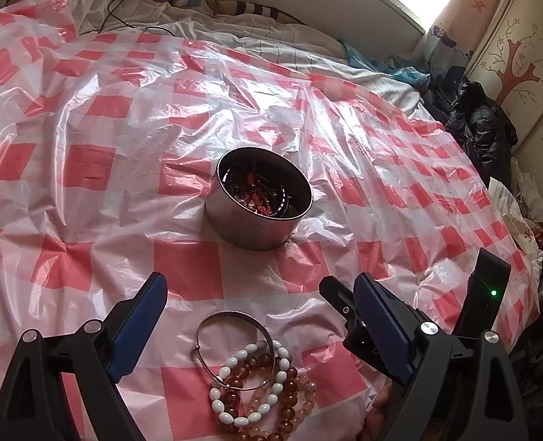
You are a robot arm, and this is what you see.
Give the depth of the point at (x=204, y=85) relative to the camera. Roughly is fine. 39 centimetres.
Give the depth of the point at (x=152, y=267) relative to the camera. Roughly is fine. 19 centimetres.
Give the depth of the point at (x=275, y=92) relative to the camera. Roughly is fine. 47 centimetres.
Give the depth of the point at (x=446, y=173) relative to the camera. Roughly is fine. 59 centimetres.
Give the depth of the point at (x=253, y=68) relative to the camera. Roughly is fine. 51 centimetres.
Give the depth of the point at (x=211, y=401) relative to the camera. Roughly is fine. 14 centimetres.
